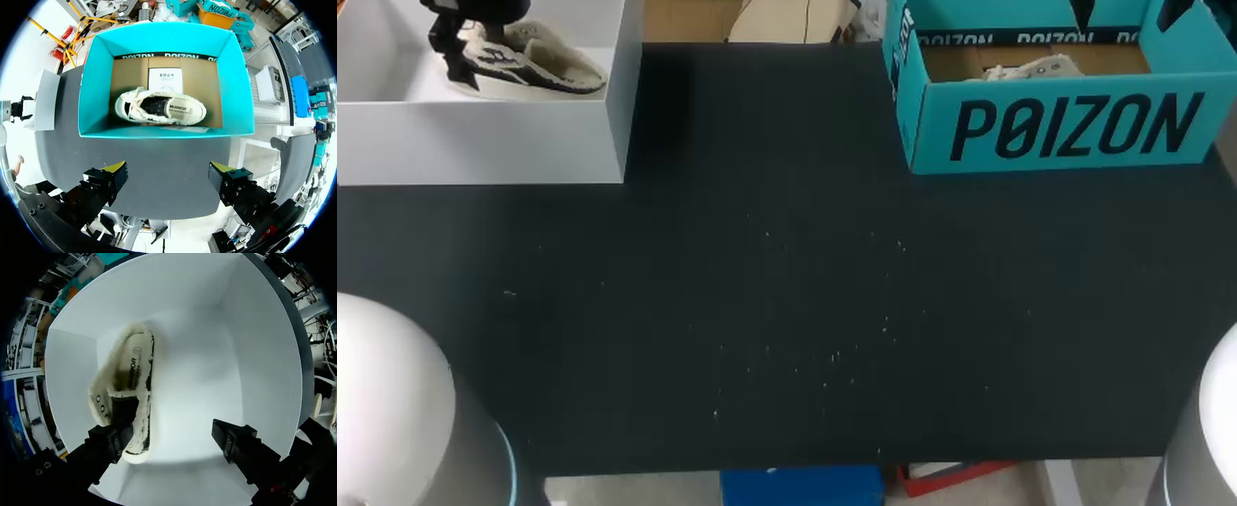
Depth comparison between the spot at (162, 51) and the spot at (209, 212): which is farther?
spot at (209, 212)
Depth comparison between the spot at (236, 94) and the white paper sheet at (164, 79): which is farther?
white paper sheet at (164, 79)
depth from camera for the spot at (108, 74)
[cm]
31.7
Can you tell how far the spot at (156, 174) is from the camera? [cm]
35.2
